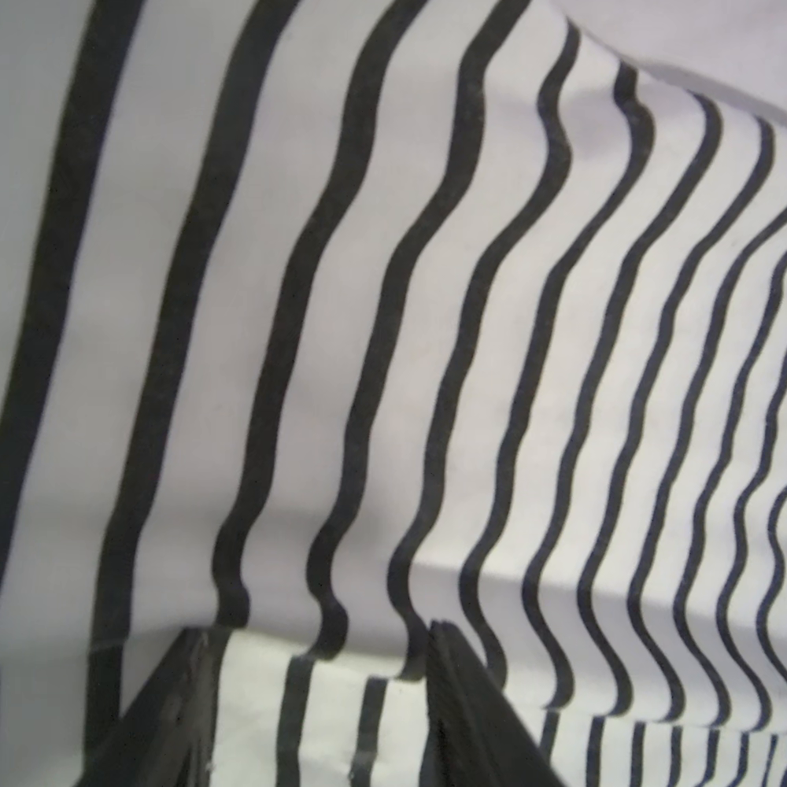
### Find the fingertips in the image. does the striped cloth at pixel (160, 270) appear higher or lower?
Higher

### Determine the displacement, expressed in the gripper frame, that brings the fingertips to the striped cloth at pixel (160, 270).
Left by 25 millimeters; up by 60 millimeters; forward by 21 millimeters

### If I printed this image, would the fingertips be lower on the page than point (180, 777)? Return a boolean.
False

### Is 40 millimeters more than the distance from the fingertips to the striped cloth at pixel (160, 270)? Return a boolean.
False

